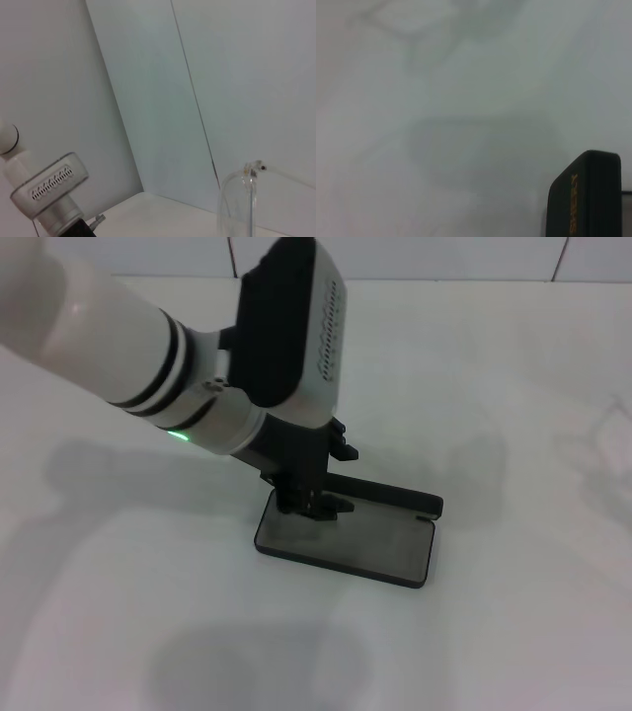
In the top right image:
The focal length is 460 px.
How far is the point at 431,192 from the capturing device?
344mm

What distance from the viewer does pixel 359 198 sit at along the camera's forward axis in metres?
0.35

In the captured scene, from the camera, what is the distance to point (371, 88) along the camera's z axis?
1.227 ft

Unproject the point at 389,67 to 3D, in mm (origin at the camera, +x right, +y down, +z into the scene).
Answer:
(-69, -42, 378)

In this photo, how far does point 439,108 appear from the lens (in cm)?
36.8

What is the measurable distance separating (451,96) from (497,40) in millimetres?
61

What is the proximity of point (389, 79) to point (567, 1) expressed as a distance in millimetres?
162

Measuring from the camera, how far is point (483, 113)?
36.2cm

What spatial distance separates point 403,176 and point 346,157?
4.9 centimetres

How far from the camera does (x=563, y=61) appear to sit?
368 mm

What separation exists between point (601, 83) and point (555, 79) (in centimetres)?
3.6

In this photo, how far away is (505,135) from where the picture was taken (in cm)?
35.3

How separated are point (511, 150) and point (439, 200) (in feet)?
0.21

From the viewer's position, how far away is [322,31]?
396 millimetres

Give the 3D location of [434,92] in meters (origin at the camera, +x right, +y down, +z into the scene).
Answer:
(-0.032, -0.021, 0.372)

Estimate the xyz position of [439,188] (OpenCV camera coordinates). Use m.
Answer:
(-0.026, 0.052, 0.345)

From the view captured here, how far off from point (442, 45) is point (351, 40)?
0.253 ft

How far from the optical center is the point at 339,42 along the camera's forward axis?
39.0 cm
